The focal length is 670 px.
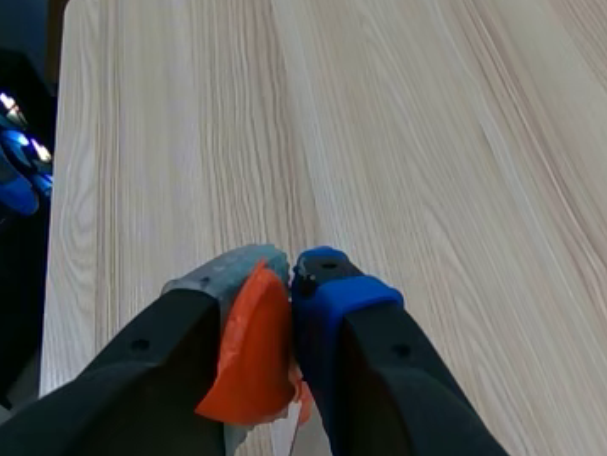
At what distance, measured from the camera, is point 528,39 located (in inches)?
22.22

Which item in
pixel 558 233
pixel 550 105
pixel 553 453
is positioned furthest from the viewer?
pixel 550 105

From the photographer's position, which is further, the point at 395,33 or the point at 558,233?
the point at 395,33

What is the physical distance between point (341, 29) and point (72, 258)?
30.8 cm

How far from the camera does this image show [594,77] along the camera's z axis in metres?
0.527

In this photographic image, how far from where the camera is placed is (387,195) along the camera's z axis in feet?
1.608

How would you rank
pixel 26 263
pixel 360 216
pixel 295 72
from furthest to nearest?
pixel 26 263 > pixel 295 72 > pixel 360 216

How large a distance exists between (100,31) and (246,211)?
0.284m

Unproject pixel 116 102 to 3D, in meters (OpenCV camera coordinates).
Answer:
(-0.163, -0.109, 0.598)

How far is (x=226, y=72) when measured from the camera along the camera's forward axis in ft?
1.964

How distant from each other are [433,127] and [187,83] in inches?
8.75

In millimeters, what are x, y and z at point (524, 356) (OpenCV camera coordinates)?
(138, 80, 402)

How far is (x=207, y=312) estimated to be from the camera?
10.1 cm

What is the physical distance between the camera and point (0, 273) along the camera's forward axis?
3.902ft

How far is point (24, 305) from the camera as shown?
1.239 meters

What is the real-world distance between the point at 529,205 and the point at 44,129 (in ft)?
3.310

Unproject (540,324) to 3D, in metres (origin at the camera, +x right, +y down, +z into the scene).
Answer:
(0.151, 0.062, 0.412)

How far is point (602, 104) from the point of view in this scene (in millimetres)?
510

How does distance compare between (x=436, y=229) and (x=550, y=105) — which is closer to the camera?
(x=436, y=229)

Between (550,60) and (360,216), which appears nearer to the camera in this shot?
(360,216)

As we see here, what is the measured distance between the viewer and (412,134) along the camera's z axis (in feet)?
1.711

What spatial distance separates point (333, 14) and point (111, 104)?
0.711 ft

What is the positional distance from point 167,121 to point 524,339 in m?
0.343
